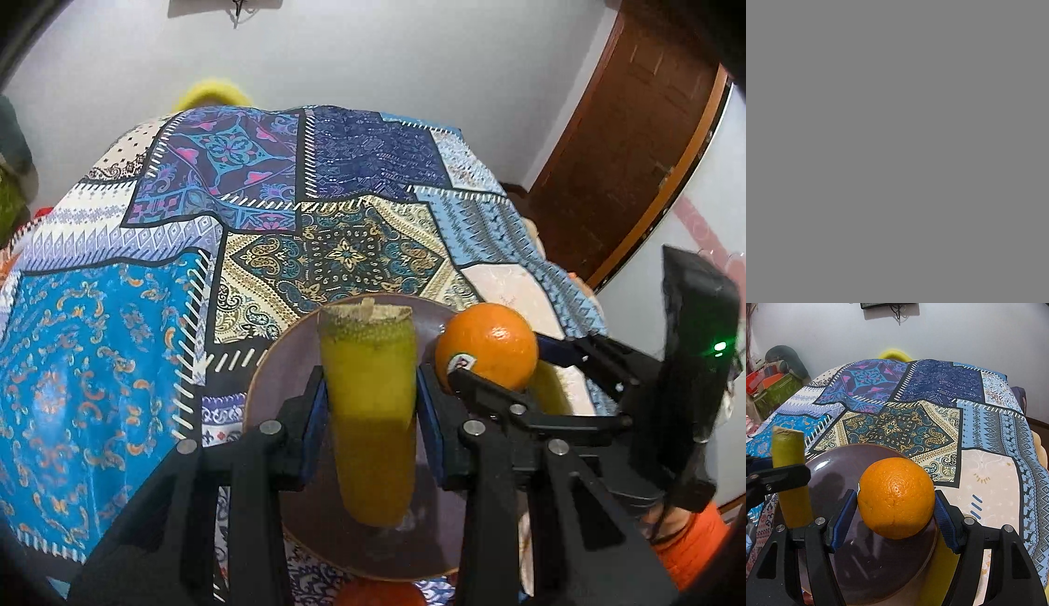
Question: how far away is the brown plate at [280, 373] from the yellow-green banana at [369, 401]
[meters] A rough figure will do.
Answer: Estimated: 0.09 m.

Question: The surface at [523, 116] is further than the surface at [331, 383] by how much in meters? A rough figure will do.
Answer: Around 1.24 m deeper.

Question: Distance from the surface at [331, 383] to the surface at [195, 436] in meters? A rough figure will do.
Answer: Just about 0.10 m.

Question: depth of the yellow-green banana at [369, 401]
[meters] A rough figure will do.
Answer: I'd say 0.09 m.

